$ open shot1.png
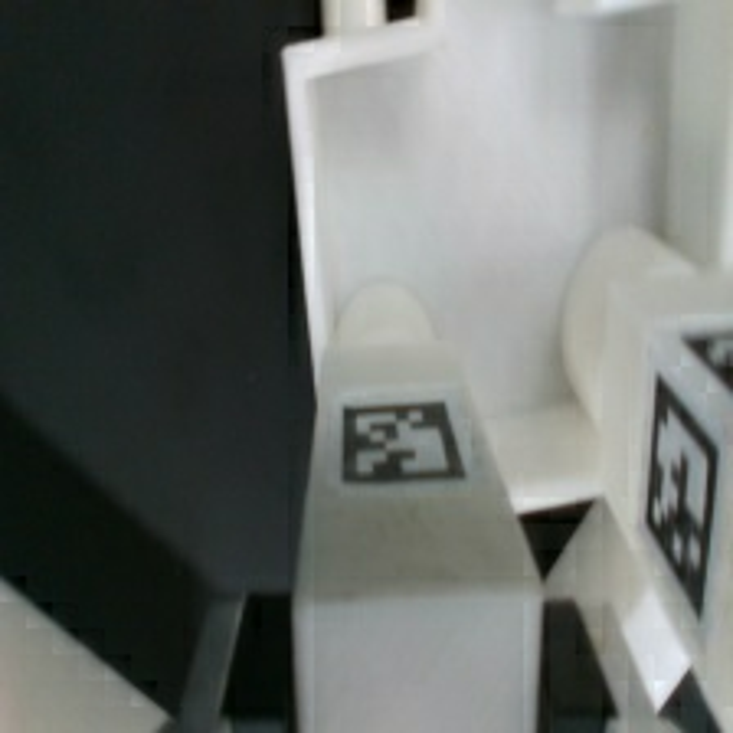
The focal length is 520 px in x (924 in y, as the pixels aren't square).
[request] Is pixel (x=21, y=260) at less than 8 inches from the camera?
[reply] Yes
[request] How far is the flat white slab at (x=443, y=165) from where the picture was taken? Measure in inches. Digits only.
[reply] 5.6
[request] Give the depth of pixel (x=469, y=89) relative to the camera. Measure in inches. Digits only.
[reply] 5.5
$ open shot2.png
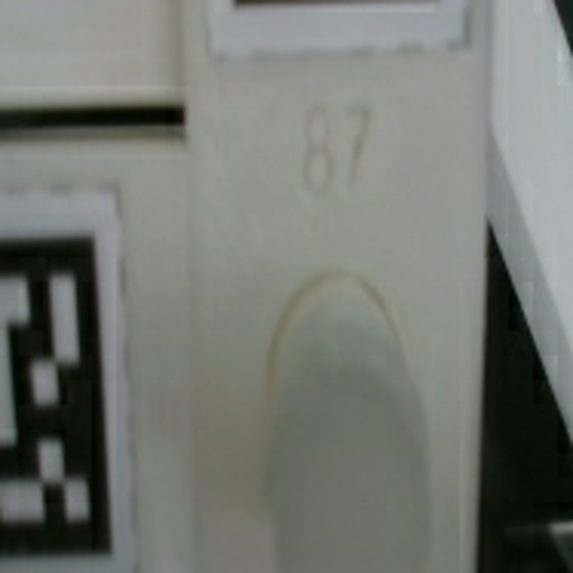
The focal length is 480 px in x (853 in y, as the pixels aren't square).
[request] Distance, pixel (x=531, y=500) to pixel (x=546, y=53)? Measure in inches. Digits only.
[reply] 3.3
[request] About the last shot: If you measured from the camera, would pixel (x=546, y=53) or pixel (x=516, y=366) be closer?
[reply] pixel (x=546, y=53)
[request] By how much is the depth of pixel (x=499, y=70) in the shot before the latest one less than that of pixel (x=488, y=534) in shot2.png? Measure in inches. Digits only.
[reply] 1.0
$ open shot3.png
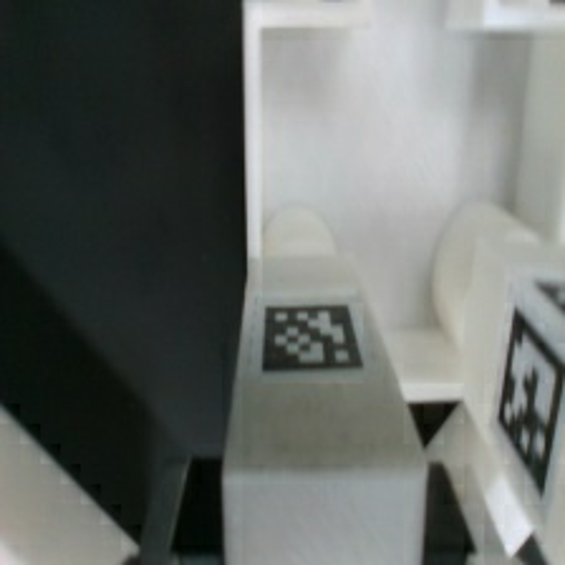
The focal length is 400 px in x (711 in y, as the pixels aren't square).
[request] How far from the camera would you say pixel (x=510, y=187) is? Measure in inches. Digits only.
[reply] 5.9
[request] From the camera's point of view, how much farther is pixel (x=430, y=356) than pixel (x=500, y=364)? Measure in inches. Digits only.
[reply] 1.3
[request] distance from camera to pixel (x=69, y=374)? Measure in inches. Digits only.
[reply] 6.2
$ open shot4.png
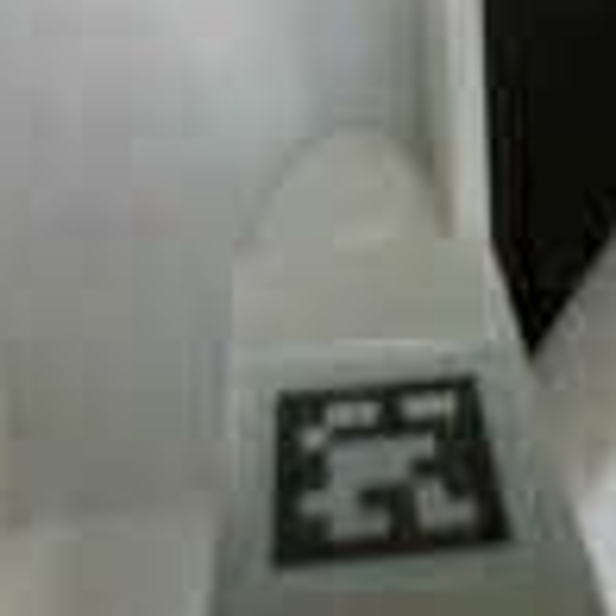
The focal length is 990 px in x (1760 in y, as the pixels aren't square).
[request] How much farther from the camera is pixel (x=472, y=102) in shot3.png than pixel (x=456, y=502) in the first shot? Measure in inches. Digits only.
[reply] 2.7
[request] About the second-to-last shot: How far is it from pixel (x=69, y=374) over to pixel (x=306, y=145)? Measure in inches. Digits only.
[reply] 4.1
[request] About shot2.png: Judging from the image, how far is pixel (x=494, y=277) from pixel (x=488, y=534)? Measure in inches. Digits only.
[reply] 2.0
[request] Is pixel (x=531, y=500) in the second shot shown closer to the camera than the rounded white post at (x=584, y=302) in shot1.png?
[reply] No
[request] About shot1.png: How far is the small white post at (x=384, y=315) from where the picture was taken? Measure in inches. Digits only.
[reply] 5.5
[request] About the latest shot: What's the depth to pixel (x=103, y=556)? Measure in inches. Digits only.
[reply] 6.0
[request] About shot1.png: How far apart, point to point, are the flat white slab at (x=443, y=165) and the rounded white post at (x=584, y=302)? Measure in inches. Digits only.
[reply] 1.7
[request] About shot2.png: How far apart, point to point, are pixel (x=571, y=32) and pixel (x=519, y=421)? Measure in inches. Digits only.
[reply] 2.7
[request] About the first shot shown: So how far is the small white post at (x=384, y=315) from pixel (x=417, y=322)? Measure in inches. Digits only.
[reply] 0.4
